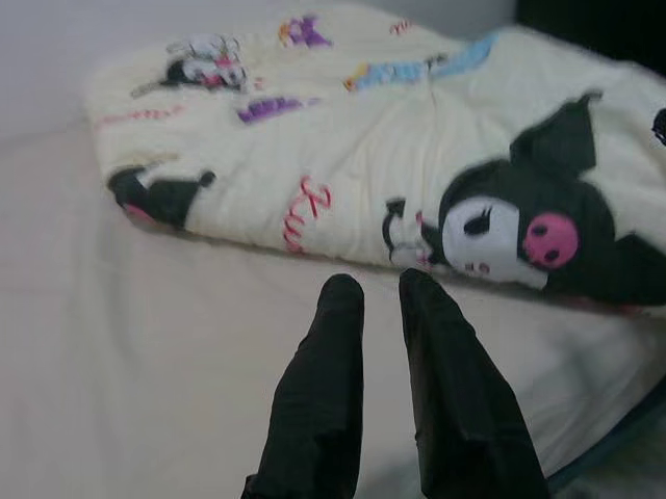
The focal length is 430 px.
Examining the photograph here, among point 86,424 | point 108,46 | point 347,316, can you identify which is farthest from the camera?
point 108,46

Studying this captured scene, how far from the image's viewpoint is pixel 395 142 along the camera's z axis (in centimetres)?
40.6

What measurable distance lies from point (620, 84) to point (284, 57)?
628mm

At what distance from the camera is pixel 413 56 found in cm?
71.9

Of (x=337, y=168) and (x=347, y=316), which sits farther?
(x=337, y=168)

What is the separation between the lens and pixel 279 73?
77.5 cm

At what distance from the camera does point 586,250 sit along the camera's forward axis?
1.015 feet

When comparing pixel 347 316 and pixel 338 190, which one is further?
pixel 338 190

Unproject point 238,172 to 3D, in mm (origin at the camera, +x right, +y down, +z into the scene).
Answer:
(-100, -80, 437)

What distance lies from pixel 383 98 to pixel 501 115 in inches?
5.78

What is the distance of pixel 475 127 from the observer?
388mm

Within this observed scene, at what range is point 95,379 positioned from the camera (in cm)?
36.2

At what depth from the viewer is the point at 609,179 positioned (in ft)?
1.011

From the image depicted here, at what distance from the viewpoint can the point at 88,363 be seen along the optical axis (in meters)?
0.377

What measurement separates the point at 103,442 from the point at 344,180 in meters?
0.290

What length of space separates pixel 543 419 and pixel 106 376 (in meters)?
0.357

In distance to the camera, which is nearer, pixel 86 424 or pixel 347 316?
pixel 347 316

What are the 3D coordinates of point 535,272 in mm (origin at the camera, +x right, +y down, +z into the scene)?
(153, 18, 326)

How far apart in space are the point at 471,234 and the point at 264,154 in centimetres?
22.6

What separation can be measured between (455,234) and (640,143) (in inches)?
5.72

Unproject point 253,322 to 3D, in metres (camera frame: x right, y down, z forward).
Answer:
(-0.074, 0.065, 0.380)

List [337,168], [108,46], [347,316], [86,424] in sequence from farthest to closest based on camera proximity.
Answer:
1. [108,46]
2. [337,168]
3. [86,424]
4. [347,316]

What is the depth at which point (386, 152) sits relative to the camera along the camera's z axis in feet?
1.314
